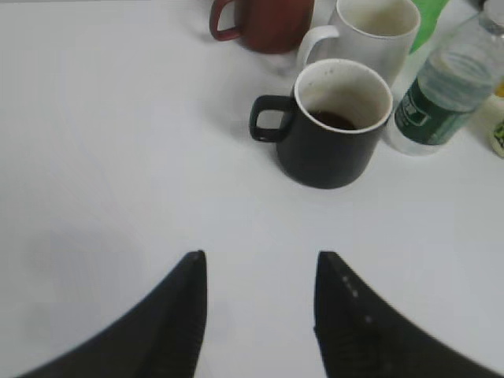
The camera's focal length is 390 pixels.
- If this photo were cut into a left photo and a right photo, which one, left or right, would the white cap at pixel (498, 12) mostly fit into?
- Right.
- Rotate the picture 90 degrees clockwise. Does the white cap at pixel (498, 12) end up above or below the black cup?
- Below.
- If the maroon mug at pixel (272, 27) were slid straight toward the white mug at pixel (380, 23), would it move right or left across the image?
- Right.
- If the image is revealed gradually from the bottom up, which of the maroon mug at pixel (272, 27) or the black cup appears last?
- The maroon mug.
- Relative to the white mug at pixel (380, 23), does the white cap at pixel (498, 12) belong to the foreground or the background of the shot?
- The foreground.
